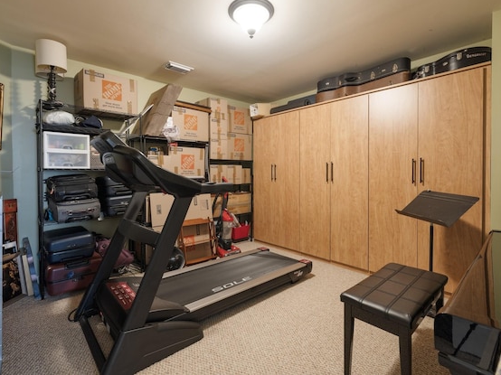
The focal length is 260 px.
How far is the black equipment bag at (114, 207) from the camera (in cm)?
277.9
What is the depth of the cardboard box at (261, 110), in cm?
412.9
